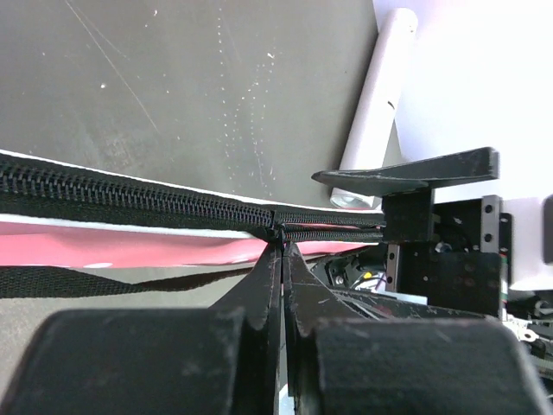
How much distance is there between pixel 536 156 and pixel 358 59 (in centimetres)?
38.7

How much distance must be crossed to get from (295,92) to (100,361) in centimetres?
49.5

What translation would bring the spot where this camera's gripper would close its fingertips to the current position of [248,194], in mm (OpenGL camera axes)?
(-42, 37, -282)

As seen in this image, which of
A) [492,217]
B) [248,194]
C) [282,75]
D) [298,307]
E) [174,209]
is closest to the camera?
[298,307]

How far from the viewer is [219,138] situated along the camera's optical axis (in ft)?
1.303

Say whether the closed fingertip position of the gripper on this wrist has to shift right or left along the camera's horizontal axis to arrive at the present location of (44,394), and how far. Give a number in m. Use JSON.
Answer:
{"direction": "left", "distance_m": 0.022}

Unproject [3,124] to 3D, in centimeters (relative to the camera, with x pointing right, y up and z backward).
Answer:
(-21.0, 6.4, -25.3)

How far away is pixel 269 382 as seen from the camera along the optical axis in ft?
0.200

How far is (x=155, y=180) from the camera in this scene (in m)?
0.342

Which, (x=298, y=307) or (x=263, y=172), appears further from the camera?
(x=263, y=172)

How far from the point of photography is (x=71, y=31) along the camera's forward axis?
0.284 metres

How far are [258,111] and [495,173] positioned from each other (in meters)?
0.299

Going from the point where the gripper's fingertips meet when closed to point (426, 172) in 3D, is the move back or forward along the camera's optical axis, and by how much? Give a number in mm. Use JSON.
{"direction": "forward", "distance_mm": 89}

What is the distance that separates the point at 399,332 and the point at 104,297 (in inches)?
13.23

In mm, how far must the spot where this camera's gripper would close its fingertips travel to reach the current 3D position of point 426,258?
153

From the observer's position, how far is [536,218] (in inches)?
8.36

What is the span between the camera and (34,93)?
266mm

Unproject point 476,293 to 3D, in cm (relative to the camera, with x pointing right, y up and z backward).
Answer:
(12.8, -5.6, -21.8)

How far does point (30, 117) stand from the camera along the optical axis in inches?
10.44

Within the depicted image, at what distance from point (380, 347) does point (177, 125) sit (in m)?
0.362

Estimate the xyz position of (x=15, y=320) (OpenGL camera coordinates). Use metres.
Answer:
(-0.208, -0.088, -0.261)

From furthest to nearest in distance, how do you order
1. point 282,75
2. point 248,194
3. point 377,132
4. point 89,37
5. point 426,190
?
1. point 377,132
2. point 282,75
3. point 248,194
4. point 89,37
5. point 426,190

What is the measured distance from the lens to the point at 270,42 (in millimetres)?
452

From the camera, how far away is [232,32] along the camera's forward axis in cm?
40.6

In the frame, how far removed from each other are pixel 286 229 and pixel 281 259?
2.0 cm

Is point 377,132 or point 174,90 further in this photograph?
point 377,132
